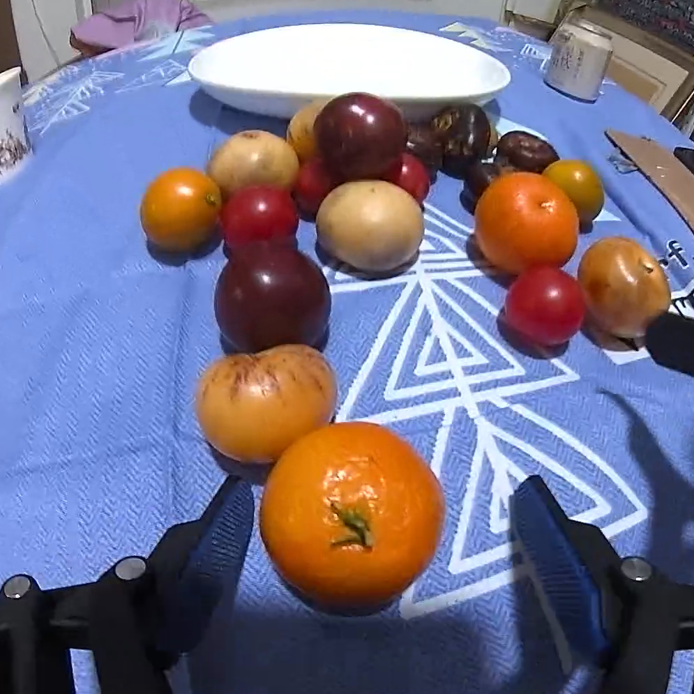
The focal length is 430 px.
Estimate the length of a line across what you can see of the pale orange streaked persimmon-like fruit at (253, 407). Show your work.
Actual size ~ 3.9 cm
Edges: (196, 419), (337, 392)
Size in the image = sqrt((337 - 196)**2 + (419 - 392)**2) = 144 px
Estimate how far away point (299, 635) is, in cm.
9.8
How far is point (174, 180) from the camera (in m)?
0.152
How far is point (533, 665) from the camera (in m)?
0.095
